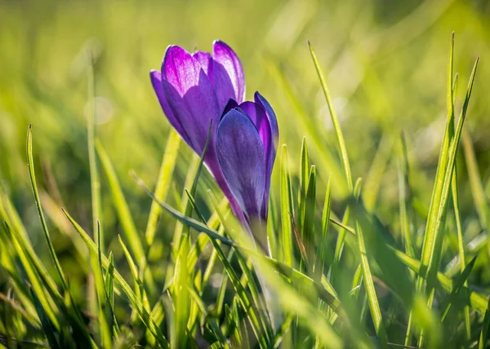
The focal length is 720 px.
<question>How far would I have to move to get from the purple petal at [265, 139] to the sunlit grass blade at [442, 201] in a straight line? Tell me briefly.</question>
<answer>About 2.1 in, straight-line.</answer>
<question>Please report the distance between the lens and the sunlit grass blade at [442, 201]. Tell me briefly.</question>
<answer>That's 7.8 in.</answer>
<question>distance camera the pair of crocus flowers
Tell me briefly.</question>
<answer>The depth is 7.5 in.</answer>
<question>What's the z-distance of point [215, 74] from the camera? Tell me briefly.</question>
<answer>I'd say 8.3 in.</answer>
